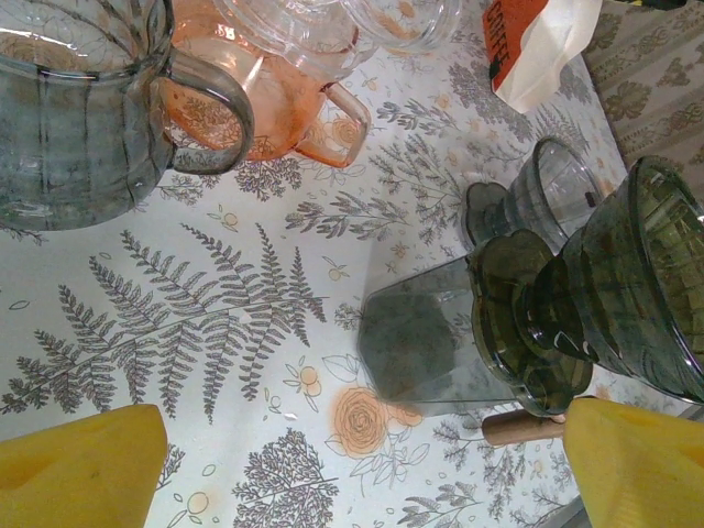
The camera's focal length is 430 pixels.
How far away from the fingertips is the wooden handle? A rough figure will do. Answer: 222mm
